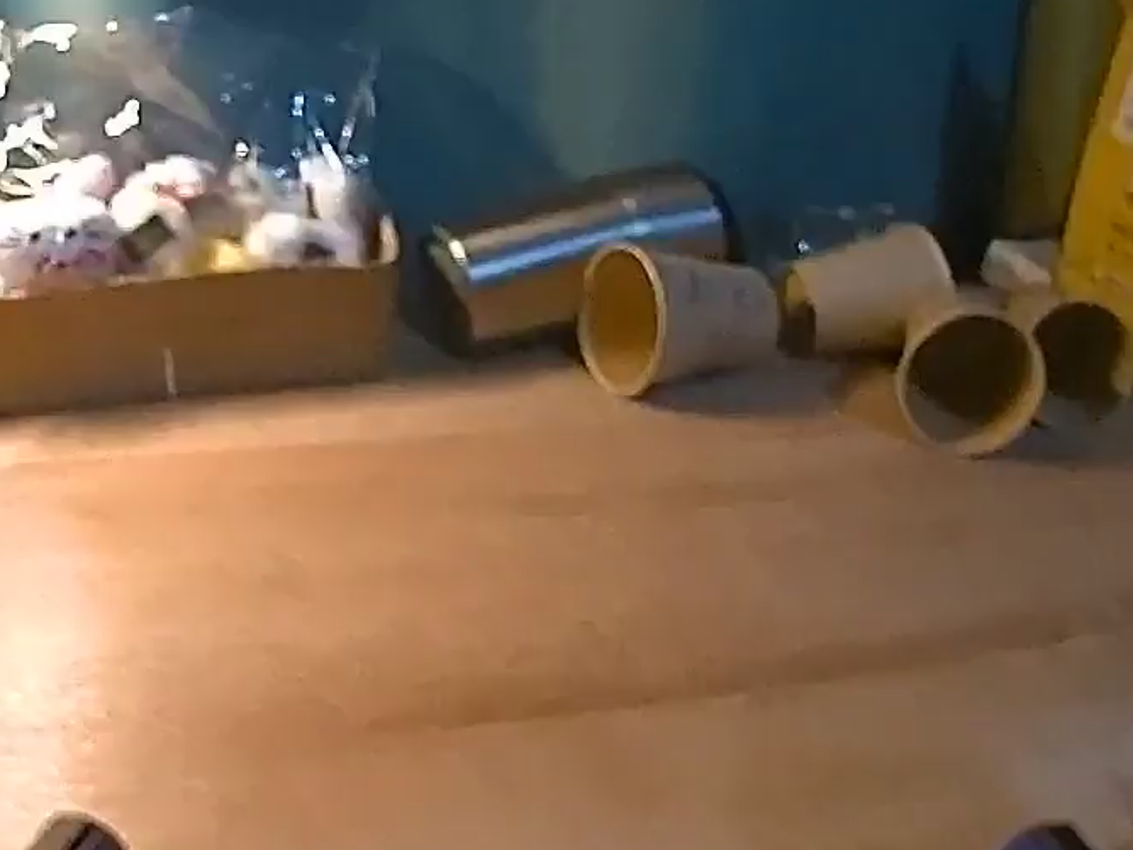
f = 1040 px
**Question:** Width across the tan paper cup @ (658, 321), please.
**Answer:** about 61 mm

**Question:** Measure how far the tan paper cup @ (658, 321) and the cardboard box @ (309, 321) are from each other.
**Answer:** about 165 mm

**Question:** Give me the range from the camera to the tan paper cup @ (658, 321).
**Answer:** about 474 mm

**Question:** how long the tan paper cup @ (658, 321) in real life
**Answer:** about 102 mm

